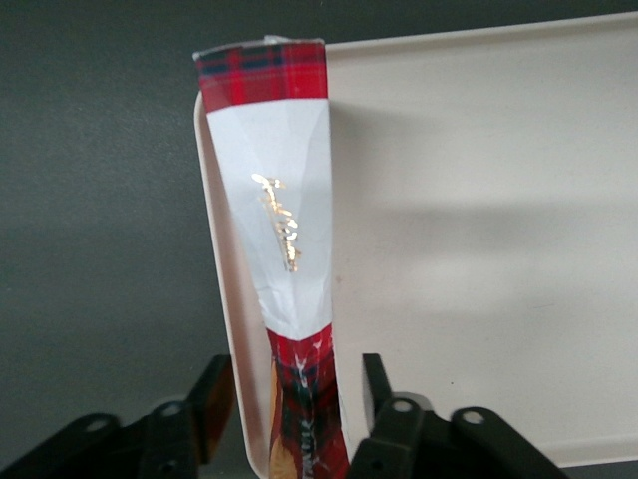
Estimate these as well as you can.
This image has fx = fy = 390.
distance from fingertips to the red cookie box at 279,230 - 7 cm.
